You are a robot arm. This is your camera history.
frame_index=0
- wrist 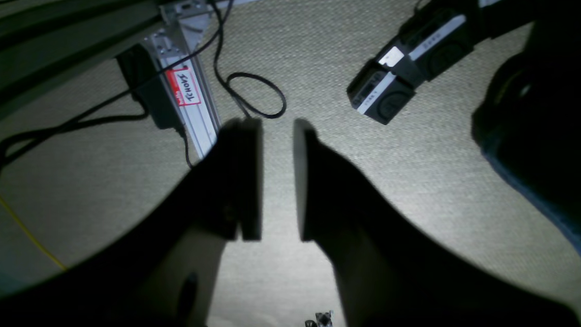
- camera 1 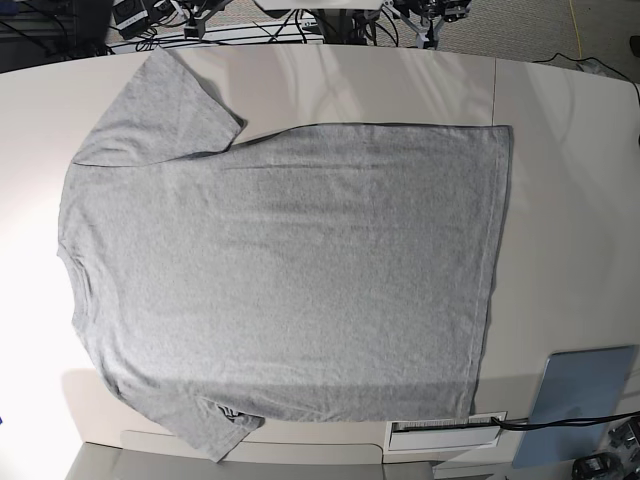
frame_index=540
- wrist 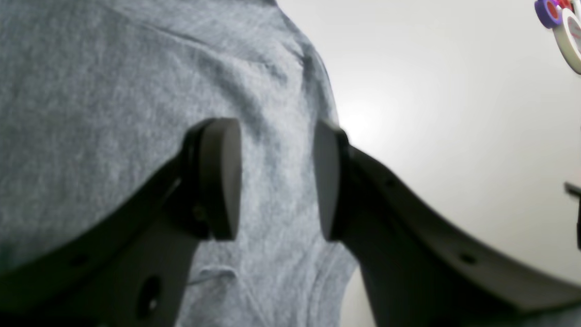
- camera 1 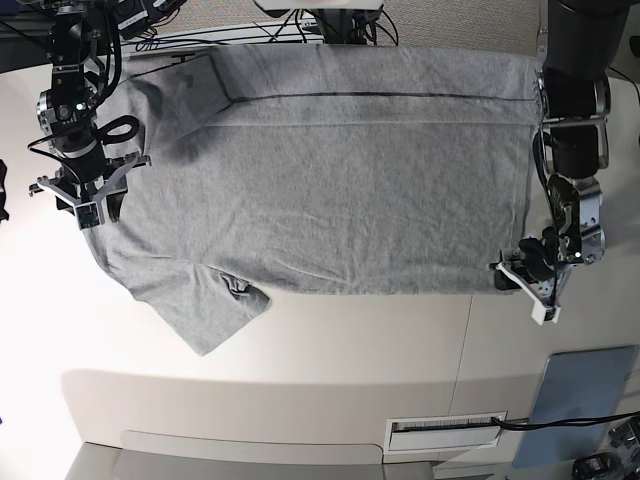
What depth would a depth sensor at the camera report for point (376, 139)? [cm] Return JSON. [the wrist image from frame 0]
{"result_cm": 76.5}
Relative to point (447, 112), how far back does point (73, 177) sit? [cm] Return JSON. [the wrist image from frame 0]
{"result_cm": 22.6}
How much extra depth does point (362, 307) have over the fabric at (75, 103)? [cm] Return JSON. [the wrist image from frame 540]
{"result_cm": 7.0}
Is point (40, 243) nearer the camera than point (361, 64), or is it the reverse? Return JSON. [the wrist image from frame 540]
{"result": "point (40, 243)"}
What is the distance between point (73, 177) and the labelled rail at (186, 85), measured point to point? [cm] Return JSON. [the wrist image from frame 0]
{"result_cm": 68.8}
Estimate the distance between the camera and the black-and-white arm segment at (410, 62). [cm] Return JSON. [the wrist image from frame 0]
{"result_cm": 54.5}
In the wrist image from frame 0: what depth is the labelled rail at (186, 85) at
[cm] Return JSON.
{"result_cm": 57.6}
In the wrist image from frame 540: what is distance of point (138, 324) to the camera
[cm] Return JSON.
{"result_cm": 6.5}
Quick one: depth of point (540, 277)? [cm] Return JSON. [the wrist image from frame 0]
{"result_cm": 110.5}
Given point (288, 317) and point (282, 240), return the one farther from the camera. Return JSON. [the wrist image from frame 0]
{"result": "point (288, 317)"}
